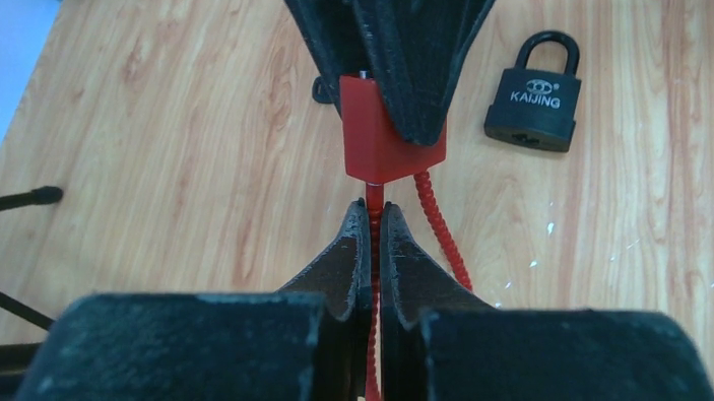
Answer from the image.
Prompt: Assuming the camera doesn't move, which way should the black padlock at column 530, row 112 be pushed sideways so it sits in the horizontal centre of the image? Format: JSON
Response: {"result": "left"}

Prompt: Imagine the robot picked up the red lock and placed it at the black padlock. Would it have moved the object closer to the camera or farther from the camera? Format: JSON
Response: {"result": "farther"}

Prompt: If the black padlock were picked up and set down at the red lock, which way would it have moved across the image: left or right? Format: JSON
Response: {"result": "left"}

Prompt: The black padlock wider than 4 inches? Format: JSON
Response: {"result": false}

